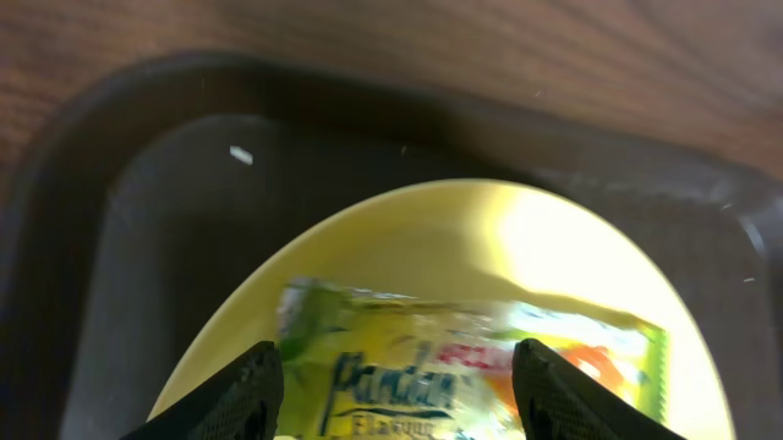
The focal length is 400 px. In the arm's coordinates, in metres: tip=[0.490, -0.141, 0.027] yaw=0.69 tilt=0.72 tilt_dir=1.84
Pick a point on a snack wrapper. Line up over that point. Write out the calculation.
Snack wrapper: pixel (398, 359)
Spot straight below the gripper: (372, 352)
Gap right in the image ~ 0.007 m
Gap up in the image ~ -0.002 m
Image right, in the arm's axes = (cos(yaw), sin(yaw)) = (cos(0.69), sin(0.69)) = (0.771, 0.637)
Image up, in the arm's axes = (-sin(yaw), cos(yaw)) = (-0.637, 0.771)
Move = gap right * image right + gap up * image up = 0.007 * (0.771, 0.637) + (-0.002) * (-0.637, 0.771) = (0.007, 0.003) m
New position = tip + move = (0.490, -0.141) + (0.007, 0.003) = (0.497, -0.138) m
Distance to move = sqrt(0.007**2 + 0.003**2) = 0.008 m
Already lined up (within 0.02 m)? 0.008 < 0.02, so yes
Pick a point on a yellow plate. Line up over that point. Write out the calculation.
Yellow plate: pixel (455, 238)
Spot straight below the gripper: (372, 352)
Gap right in the image ~ 0.026 m
Gap up in the image ~ 0.033 m
Image right, in the arm's axes = (cos(yaw), sin(yaw)) = (cos(0.69), sin(0.69)) = (0.771, 0.637)
Image up, in the arm's axes = (-sin(yaw), cos(yaw)) = (-0.637, 0.771)
Move = gap right * image right + gap up * image up = 0.026 * (0.771, 0.637) + 0.033 * (-0.637, 0.771) = (-0.001, 0.042) m
New position = tip + move = (0.490, -0.141) + (-0.001, 0.042) = (0.489, -0.099) m
Distance to move = sqrt((-0.001)**2 + 0.042**2) = 0.042 m
Already lined up (within 0.02 m)? 0.042 >= 0.02, so no
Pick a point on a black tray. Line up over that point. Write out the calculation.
Black tray: pixel (144, 220)
Spot straight below the gripper: (372, 352)
Gap right in the image ~ -0.063 m
Gap up in the image ~ 0.035 m
Image right, in the arm's axes = (cos(yaw), sin(yaw)) = (cos(0.69), sin(0.69)) = (0.771, 0.637)
Image up, in the arm's axes = (-sin(yaw), cos(yaw)) = (-0.637, 0.771)
Move = gap right * image right + gap up * image up = -0.063 * (0.771, 0.637) + 0.035 * (-0.637, 0.771) = (-0.071, -0.013) m
New position = tip + move = (0.490, -0.141) + (-0.071, -0.013) = (0.419, -0.154) m
Distance to move = sqrt((-0.071)**2 + (-0.013)**2) = 0.072 m
Already lined up (within 0.02 m)? 0.072 >= 0.02, so no
